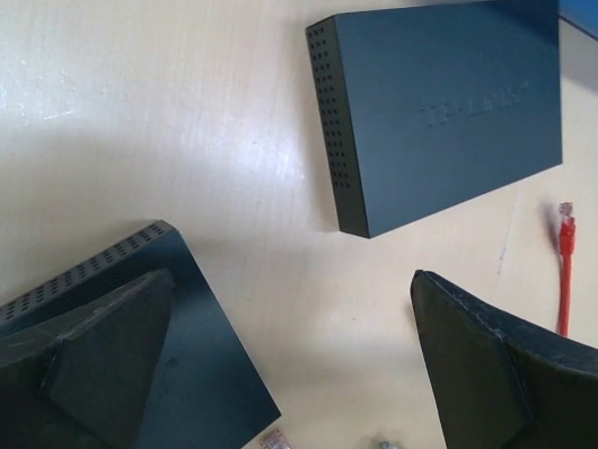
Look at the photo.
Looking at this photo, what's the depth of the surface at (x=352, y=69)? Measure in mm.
roughly 189 mm
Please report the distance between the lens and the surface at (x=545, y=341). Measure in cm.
roughly 8.3 cm
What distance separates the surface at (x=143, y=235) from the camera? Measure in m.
roughly 0.166 m
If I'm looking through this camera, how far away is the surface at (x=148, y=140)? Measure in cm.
roughly 17.4 cm
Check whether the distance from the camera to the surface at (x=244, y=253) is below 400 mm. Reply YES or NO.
YES
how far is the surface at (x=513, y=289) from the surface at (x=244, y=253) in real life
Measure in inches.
roughly 8.2 in
